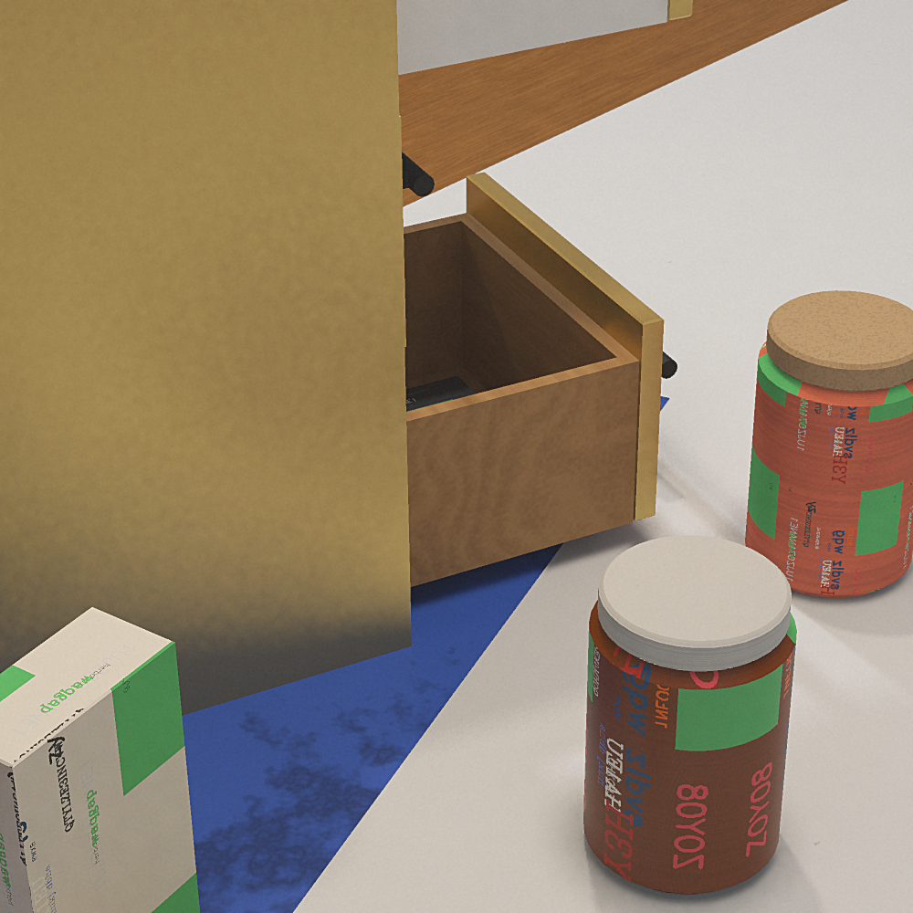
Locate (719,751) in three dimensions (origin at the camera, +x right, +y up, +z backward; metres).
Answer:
(0.106, -0.118, -0.908)

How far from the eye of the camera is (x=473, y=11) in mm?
978

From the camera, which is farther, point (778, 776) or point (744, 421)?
point (744, 421)

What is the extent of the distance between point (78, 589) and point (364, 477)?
14.0cm

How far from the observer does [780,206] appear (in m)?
1.518

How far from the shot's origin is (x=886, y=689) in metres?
1.072

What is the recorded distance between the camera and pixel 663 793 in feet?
3.021

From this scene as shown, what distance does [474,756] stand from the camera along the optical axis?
1033 mm

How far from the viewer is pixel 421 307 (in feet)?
4.154

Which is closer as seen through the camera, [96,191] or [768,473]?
[96,191]

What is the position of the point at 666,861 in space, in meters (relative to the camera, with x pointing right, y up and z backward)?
(0.087, -0.168, -0.939)

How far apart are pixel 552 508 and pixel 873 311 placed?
18.6 centimetres

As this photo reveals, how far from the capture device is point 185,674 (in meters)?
1.048

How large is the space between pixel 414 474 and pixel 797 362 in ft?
0.622

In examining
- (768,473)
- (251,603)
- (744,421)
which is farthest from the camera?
(744,421)

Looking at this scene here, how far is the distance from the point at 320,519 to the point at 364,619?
0.218ft

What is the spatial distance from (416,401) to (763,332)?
0.265 meters

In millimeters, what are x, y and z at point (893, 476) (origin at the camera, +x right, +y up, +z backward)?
(212, -9, -1097)

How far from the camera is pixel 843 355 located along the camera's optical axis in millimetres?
1071

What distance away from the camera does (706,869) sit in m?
0.940

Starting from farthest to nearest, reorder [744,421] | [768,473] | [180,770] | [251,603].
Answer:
[744,421] → [768,473] → [251,603] → [180,770]

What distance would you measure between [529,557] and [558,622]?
57mm
